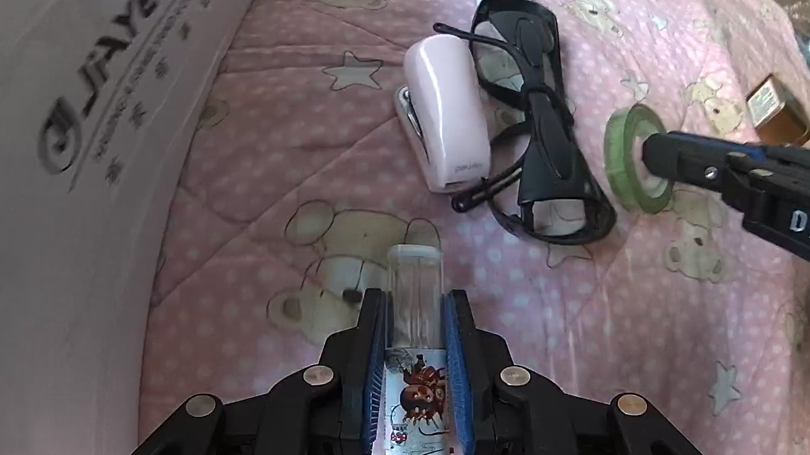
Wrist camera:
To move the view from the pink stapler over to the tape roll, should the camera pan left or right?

right

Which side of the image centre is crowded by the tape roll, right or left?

right

